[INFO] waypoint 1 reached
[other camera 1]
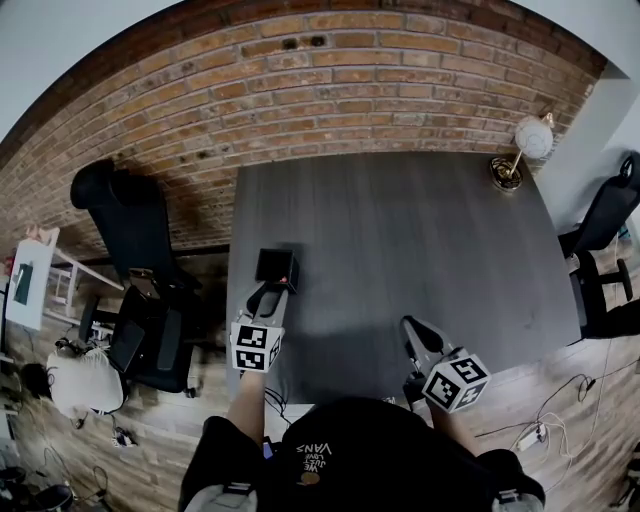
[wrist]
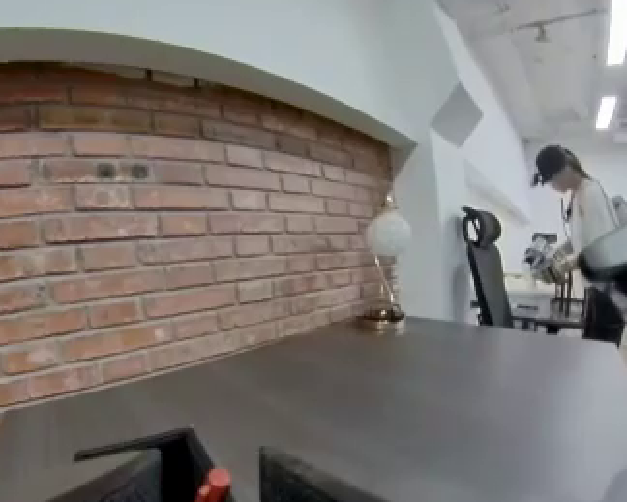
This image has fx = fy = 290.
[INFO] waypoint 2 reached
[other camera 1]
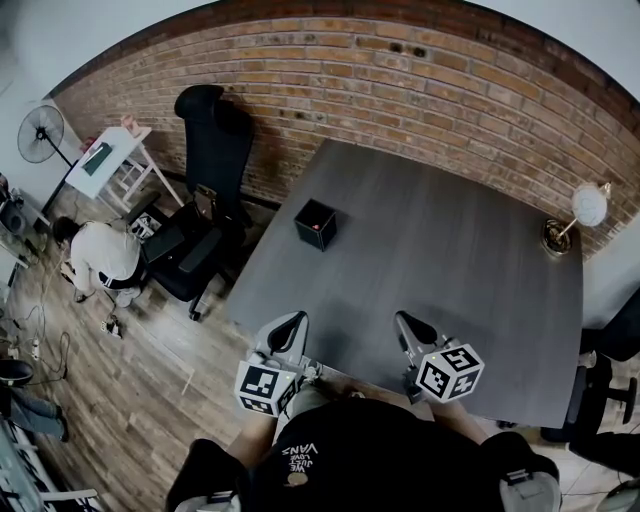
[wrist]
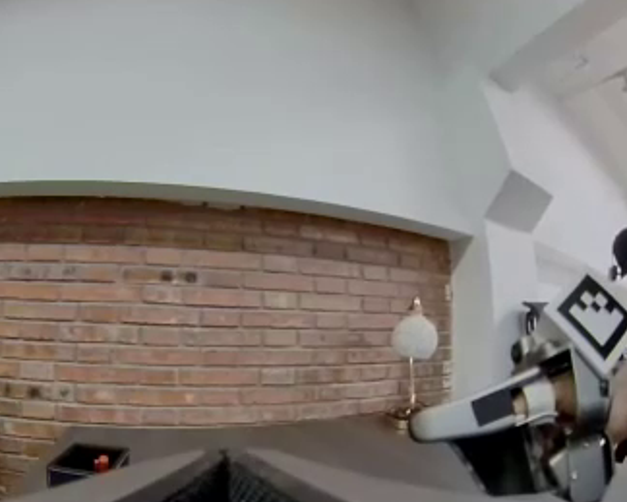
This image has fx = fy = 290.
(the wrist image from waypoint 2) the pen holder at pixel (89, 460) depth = 237 mm
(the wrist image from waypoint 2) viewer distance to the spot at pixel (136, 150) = 674 mm
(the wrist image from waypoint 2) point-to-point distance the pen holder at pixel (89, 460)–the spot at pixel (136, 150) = 730 mm
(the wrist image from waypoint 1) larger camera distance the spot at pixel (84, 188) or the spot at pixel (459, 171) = The spot at pixel (459, 171)
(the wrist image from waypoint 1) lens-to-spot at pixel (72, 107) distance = 436 mm
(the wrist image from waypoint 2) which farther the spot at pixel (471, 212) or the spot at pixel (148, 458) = The spot at pixel (471, 212)
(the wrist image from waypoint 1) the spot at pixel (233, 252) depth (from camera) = 698 mm
